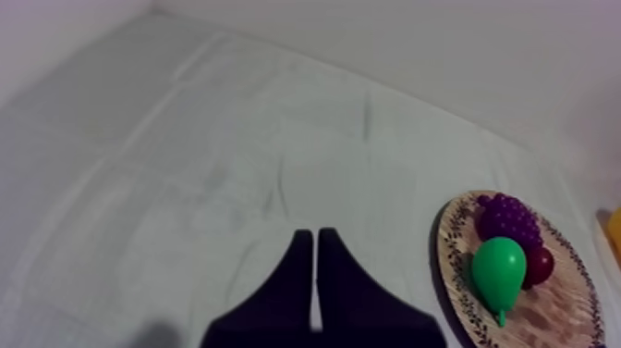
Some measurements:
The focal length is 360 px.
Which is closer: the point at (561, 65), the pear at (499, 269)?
Comparing the point at (561, 65) and the pear at (499, 269), the smaller distance from the camera belongs to the pear at (499, 269).
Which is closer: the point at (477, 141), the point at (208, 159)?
Comparing the point at (477, 141) and the point at (208, 159), the smaller distance from the camera belongs to the point at (208, 159).
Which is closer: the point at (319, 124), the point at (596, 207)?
Comparing the point at (319, 124) and the point at (596, 207), the smaller distance from the camera belongs to the point at (319, 124).
